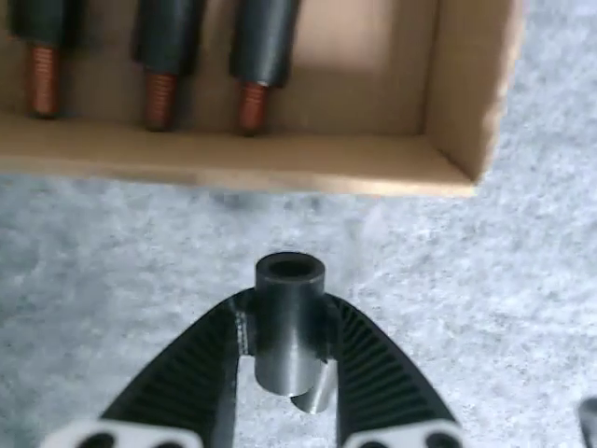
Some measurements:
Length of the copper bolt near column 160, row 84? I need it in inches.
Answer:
approx. 0.7 inches
